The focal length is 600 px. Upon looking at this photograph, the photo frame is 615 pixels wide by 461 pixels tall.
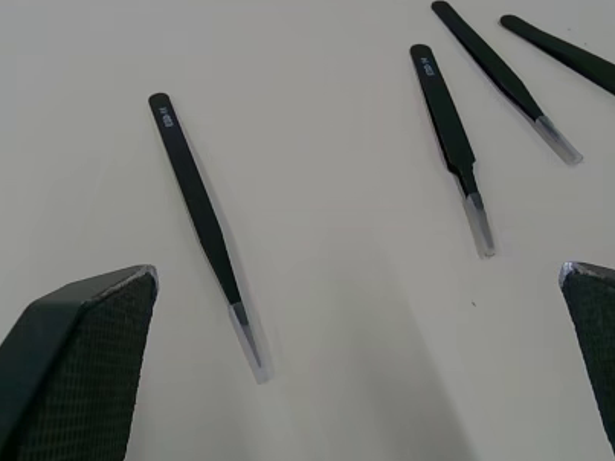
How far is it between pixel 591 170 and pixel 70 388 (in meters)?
0.177

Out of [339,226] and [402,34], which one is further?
[402,34]

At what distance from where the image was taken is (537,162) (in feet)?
0.642

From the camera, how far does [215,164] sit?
7.74 inches

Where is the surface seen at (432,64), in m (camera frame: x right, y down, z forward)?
(0.047, -0.062, 0.224)

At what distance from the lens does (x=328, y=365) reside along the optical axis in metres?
0.152

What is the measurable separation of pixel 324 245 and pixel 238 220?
0.027 metres

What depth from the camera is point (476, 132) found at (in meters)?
0.205

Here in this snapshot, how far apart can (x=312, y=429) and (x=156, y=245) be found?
71 millimetres

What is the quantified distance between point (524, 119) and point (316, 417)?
0.128 m

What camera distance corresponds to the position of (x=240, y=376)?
5.90 inches

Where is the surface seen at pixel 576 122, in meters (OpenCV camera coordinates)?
(0.093, -0.037, 0.208)

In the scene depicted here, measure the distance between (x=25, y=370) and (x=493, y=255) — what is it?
0.449ft

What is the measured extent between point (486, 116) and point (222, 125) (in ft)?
0.302

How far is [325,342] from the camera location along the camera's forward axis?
0.156m

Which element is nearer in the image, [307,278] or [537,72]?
[307,278]

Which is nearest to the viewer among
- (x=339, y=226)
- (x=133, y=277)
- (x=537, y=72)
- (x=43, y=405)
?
(x=43, y=405)

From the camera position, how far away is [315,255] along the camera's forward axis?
0.173 metres

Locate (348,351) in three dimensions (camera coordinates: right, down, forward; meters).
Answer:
(0.010, 0.031, 0.154)

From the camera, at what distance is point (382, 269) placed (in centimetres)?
17.0

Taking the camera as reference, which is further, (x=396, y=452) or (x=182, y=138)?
(x=182, y=138)

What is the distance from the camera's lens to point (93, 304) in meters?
0.076

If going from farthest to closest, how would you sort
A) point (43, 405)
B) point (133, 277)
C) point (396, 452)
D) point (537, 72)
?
1. point (537, 72)
2. point (396, 452)
3. point (133, 277)
4. point (43, 405)
